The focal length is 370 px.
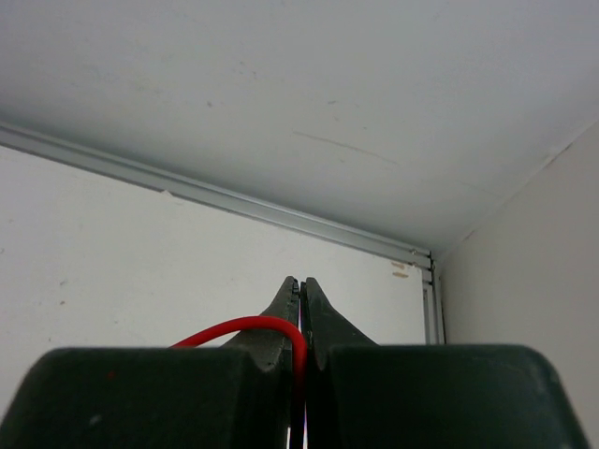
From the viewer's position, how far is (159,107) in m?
0.548

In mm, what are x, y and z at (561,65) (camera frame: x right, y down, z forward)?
(302, -189, 427)

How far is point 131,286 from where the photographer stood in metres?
0.502

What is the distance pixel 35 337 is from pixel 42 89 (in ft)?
1.197

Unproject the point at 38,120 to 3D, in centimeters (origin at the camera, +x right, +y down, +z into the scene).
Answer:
(-43.5, -17.6, 59.7)

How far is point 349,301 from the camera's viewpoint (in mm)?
597

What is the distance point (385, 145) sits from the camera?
0.553 m

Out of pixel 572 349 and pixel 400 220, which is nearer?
pixel 572 349

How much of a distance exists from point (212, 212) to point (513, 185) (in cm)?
48.4

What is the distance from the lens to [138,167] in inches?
24.47

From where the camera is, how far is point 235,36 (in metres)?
0.451

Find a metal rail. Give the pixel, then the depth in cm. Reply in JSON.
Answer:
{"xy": [234, 201], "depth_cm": 64.3}

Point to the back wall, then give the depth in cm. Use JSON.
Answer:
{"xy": [328, 75], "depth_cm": 47.6}

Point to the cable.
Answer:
(245, 325)

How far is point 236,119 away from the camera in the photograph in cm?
55.0

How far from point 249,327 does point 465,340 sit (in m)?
0.625

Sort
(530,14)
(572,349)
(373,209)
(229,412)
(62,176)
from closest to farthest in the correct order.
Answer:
(229,412), (530,14), (572,349), (62,176), (373,209)

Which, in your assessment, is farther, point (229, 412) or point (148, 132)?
point (148, 132)

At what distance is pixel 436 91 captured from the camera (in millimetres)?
473

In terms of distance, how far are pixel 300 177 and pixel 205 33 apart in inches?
10.33
